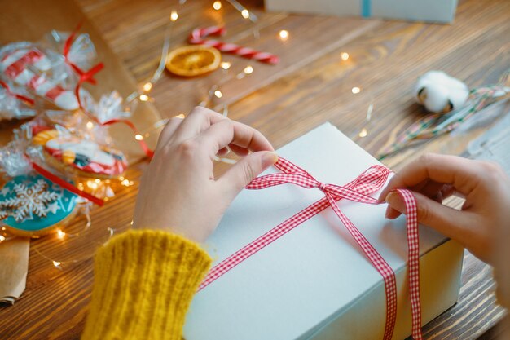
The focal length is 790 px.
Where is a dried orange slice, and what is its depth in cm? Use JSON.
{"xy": [193, 60], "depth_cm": 97.5}
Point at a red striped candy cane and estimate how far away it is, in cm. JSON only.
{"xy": [227, 46], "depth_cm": 98.0}
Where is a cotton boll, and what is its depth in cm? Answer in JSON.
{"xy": [440, 91], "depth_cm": 85.0}
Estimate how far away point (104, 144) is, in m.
0.875
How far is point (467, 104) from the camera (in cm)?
86.4
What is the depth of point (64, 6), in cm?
103.0
